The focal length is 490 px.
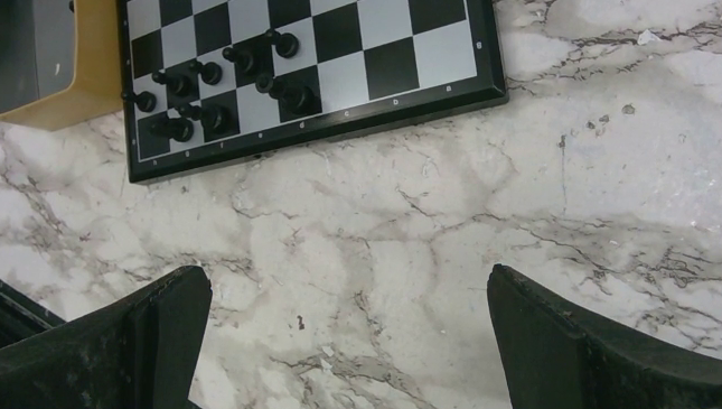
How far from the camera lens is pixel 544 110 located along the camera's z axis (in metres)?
0.267

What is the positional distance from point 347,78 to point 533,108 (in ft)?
0.361

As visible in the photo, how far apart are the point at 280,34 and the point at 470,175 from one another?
0.498 feet

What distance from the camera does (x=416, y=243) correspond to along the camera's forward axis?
0.961 ft

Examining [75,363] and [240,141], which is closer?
[75,363]

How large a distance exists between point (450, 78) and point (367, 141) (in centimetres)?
6.6

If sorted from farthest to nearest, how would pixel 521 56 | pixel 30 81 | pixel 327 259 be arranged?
pixel 30 81 > pixel 327 259 > pixel 521 56

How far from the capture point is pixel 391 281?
11.75 inches

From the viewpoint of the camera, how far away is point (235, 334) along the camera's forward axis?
0.344 m

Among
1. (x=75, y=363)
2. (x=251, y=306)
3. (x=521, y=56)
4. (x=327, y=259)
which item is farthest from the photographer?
(x=251, y=306)

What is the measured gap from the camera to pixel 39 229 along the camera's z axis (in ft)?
1.434

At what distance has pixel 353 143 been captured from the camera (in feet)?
1.027

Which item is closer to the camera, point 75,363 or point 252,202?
point 75,363

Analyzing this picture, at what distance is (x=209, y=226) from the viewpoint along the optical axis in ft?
1.172

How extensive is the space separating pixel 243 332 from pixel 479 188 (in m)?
0.191

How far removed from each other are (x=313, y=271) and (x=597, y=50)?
0.211 metres

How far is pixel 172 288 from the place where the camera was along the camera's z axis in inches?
4.82

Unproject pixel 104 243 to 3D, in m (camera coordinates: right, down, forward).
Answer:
(-0.213, 0.033, 0.402)

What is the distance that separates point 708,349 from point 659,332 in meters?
0.021

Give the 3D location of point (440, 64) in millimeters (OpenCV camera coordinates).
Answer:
(45, -79, 275)

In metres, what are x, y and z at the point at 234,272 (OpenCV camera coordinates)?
(-0.090, 0.049, 0.347)

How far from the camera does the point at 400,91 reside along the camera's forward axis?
284mm

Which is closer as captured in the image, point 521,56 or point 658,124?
point 658,124
